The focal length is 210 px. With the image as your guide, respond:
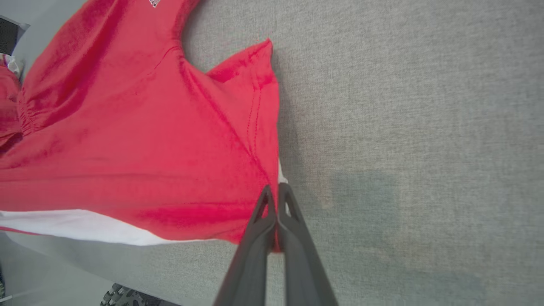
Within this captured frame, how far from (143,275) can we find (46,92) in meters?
0.233

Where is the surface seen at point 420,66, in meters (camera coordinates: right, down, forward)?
(0.090, -0.062, 0.123)

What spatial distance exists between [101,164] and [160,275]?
12.5cm

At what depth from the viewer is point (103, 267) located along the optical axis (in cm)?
24.4

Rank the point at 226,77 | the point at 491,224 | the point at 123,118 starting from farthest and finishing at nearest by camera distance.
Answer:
the point at 123,118 → the point at 226,77 → the point at 491,224

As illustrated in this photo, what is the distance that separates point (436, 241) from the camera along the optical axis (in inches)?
4.68

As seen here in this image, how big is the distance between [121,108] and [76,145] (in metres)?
0.073

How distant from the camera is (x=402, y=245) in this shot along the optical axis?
4.96 inches

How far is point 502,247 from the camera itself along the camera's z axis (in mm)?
107

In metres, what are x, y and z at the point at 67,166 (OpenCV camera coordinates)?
(-0.220, -0.004, 0.219)

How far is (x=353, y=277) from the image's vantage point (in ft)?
0.450

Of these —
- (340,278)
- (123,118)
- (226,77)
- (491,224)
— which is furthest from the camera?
(123,118)

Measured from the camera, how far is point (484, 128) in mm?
111

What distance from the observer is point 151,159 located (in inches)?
7.33

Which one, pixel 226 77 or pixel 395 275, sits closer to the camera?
pixel 395 275

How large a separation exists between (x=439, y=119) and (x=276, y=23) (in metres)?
0.132

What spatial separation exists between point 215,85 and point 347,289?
0.176m

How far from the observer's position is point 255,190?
5.88 inches

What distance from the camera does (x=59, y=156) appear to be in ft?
0.731

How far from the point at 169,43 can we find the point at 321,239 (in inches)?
8.01

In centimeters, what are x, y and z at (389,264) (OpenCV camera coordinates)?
(7.4, 5.9, 12.9)

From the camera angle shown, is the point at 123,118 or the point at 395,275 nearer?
the point at 395,275
